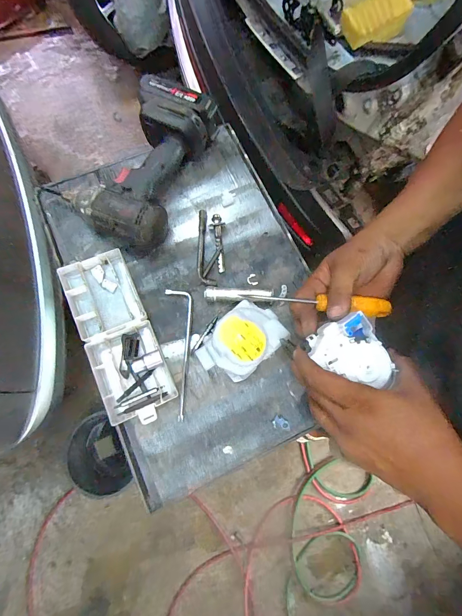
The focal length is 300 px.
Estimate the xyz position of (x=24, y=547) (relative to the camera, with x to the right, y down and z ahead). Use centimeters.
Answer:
(-76.9, 89.2, 111.2)

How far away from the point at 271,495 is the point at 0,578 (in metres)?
1.031

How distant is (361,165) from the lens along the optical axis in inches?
34.96

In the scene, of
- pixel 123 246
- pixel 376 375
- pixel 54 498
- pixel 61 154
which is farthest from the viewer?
pixel 61 154

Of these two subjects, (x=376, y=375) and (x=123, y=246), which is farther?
(x=123, y=246)

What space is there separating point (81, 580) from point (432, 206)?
1537 mm

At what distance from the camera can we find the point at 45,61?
1488 mm

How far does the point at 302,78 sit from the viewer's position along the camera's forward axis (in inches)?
31.41

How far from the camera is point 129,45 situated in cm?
128.4

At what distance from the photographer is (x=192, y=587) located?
1.065 m

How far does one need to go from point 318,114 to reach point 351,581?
1.547 m

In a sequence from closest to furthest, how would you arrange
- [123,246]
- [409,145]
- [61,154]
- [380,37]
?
[123,246], [409,145], [380,37], [61,154]

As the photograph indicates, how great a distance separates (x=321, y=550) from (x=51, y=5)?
2703 millimetres

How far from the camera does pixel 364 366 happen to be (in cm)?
30.1

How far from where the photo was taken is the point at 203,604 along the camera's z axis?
3.461ft

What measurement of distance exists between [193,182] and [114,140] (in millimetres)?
1290

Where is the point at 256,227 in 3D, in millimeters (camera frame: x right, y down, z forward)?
(39, -122, 449)

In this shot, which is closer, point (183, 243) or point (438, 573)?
point (183, 243)

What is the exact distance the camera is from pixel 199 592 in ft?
3.483

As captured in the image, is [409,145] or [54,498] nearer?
[409,145]

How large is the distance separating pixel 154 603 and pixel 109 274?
1301mm

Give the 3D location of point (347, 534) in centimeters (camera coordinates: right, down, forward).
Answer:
(42.4, 82.6, 108.8)

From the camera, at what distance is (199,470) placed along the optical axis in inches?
14.41
